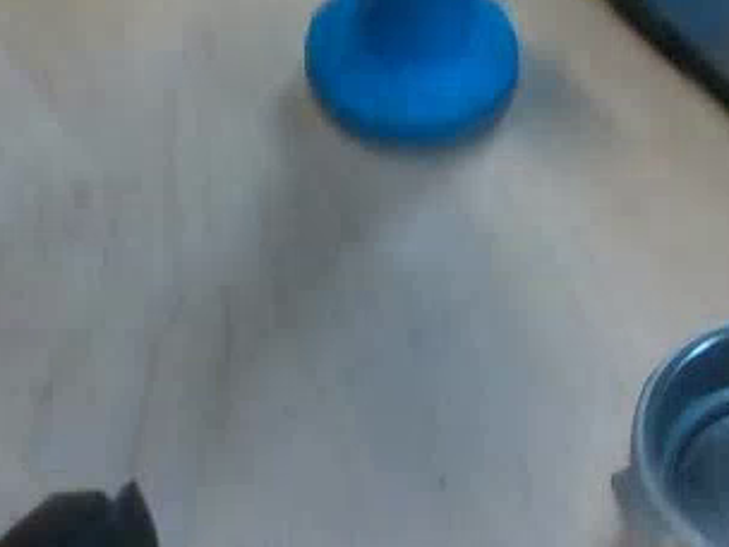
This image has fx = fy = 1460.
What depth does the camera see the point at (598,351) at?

About 308 millimetres

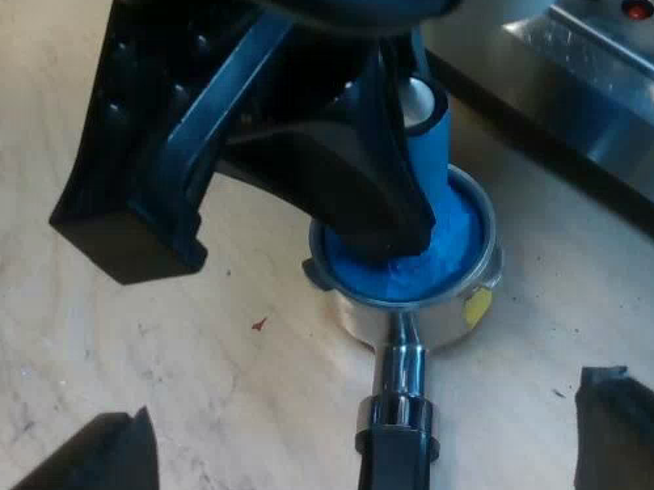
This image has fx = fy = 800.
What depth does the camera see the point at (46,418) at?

About 268 millimetres

